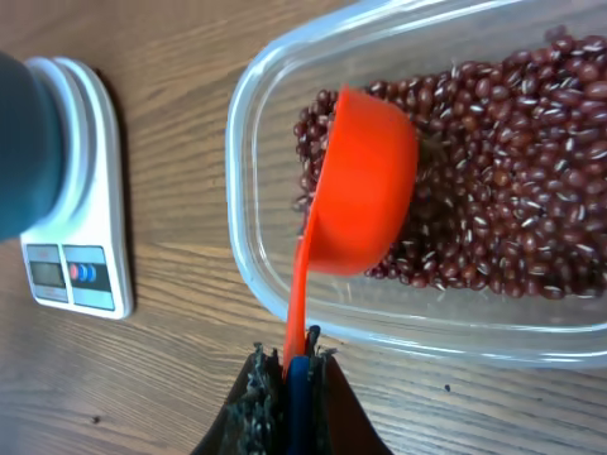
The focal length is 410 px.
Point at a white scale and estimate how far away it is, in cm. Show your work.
Pixel: (73, 244)
Endpoints: (59, 59), (80, 311)
Size in pixels = sqrt((80 - 59)**2 + (311 - 59)**2) = 253 px
True size ~ 21.4 cm
Distance = focal length * true size / size in pixels = 410 * 21.4 / 253 = 34.7 cm
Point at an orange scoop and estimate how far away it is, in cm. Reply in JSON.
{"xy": [363, 196], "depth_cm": 13.5}
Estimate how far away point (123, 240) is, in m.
0.329
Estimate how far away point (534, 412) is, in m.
0.182
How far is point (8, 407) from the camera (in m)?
0.498
